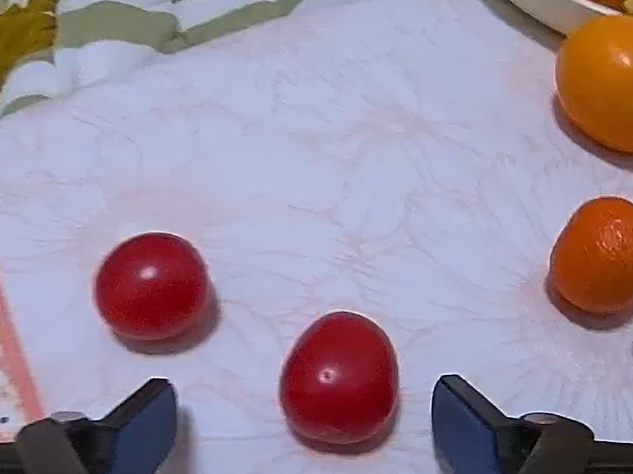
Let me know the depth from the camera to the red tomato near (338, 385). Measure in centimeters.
15.3 cm
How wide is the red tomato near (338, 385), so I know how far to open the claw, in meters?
0.029 m
